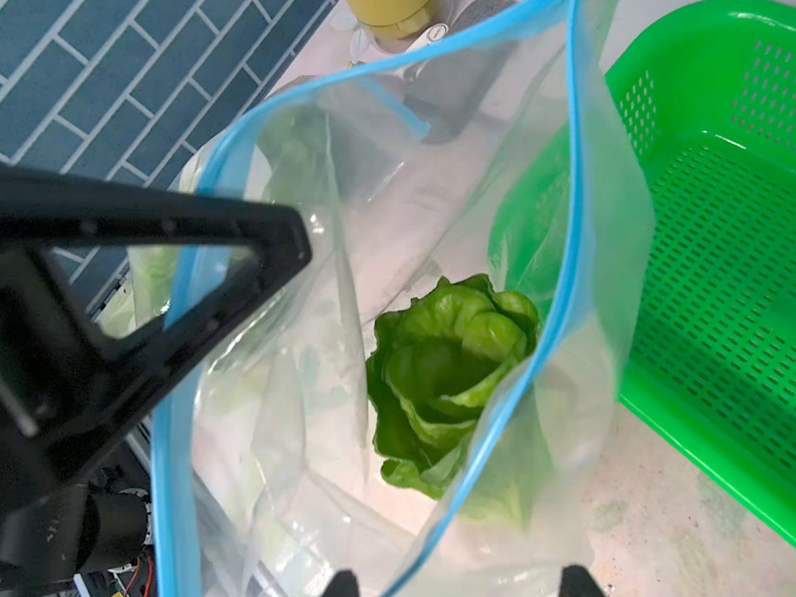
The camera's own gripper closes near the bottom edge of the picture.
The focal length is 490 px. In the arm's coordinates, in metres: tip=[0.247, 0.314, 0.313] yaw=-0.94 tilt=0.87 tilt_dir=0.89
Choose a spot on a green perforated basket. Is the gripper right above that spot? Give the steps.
Green perforated basket: at (721, 12)
Going straight down, the gripper lands at: (568, 533)
Offset right in the image ~ 0.140 m
Offset up in the image ~ 0.319 m
Image right, in the arm's axes = (cos(yaw), sin(yaw)) = (cos(-0.94), sin(-0.94)) = (0.590, -0.808)
Image up, in the arm's axes = (-sin(yaw), cos(yaw)) = (0.808, 0.590)
Move = offset right * image right + offset up * image up = 0.140 * (0.590, -0.808) + 0.319 * (0.808, 0.590) = (0.340, 0.075) m
Goal = tip + move = (0.247, 0.314) + (0.340, 0.075) = (0.587, 0.389) m
Length of the move = sqrt(0.340**2 + 0.075**2) = 0.348 m
Lined up (within 0.02 m)? 0.348 >= 0.02, so no
